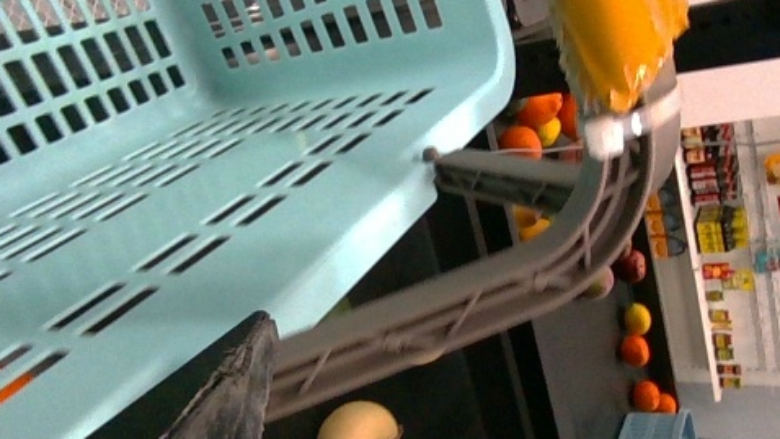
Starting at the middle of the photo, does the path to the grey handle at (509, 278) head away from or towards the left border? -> away from
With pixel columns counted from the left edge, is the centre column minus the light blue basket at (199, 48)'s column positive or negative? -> positive
